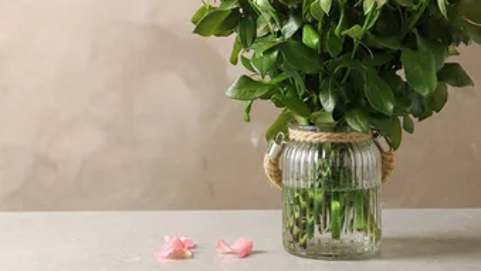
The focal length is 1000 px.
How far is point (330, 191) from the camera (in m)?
1.383
